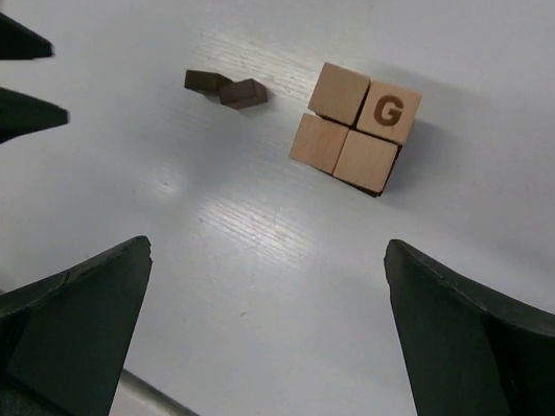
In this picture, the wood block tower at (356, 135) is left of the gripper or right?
Right.
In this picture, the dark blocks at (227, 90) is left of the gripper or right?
Left.
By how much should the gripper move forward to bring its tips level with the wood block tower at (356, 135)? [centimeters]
10.5 cm.
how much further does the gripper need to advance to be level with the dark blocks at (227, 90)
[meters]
0.182 m.
